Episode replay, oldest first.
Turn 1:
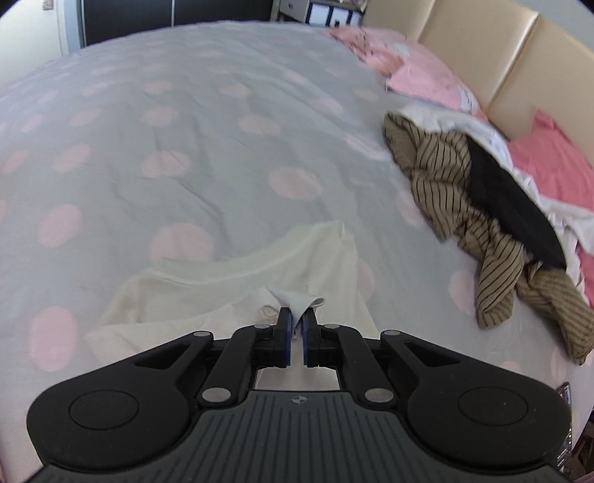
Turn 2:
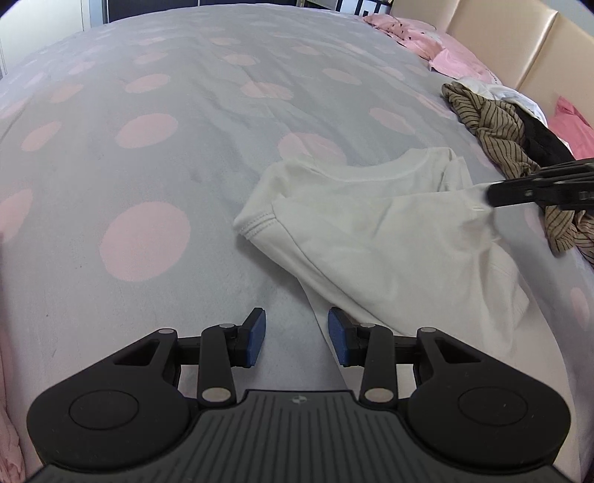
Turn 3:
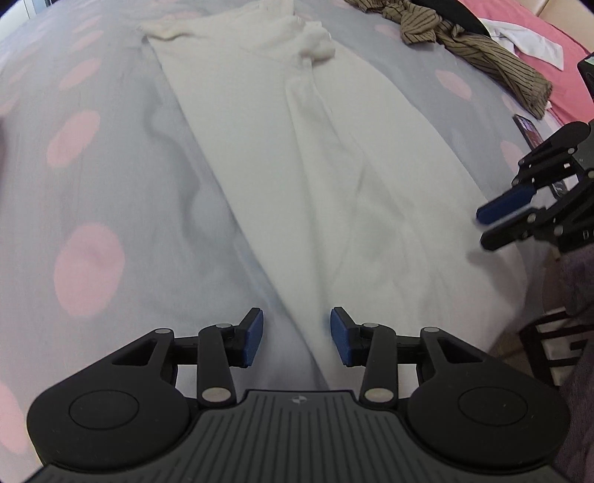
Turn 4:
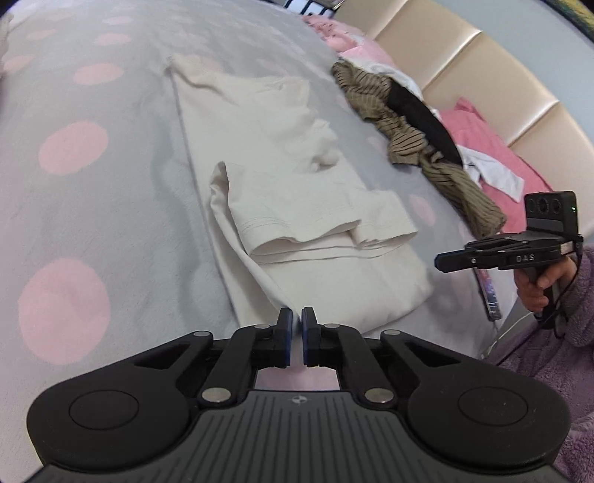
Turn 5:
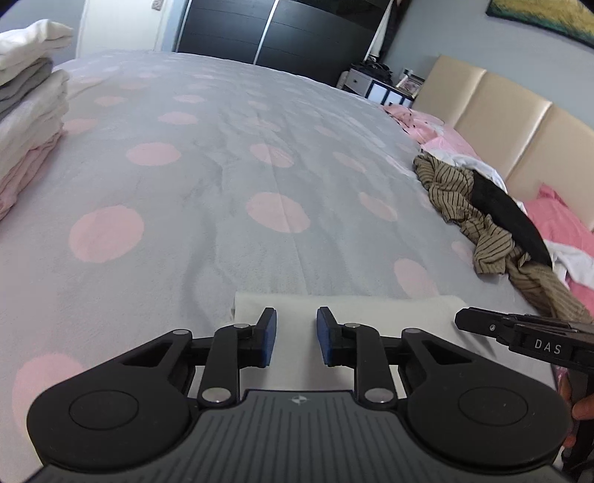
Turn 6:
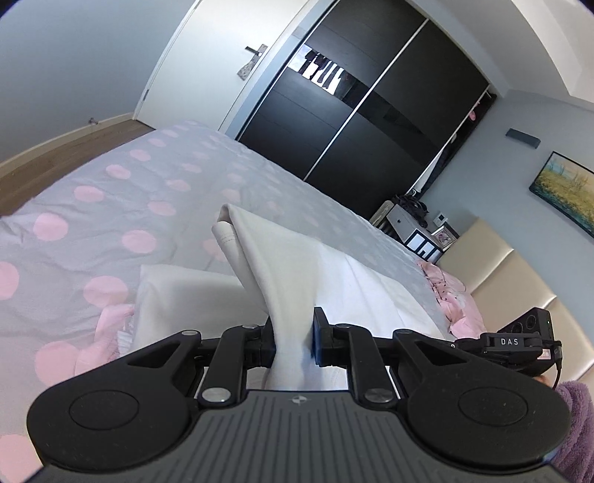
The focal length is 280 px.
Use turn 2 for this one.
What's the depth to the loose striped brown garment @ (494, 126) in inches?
15.2 inches.

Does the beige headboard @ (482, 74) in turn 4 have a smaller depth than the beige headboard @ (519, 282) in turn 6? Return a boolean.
True

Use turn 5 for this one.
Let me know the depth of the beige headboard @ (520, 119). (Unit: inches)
34.0 inches.

